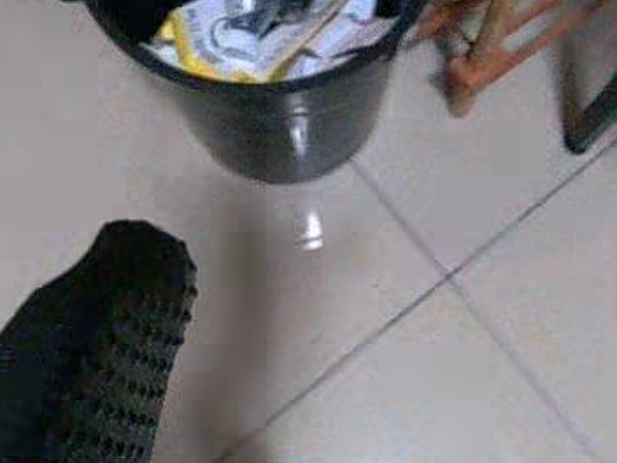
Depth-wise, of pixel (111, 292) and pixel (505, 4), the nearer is pixel (111, 292).
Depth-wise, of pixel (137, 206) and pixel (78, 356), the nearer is pixel (78, 356).
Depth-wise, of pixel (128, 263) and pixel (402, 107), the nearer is pixel (128, 263).
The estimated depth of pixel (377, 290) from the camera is 66.5 cm.
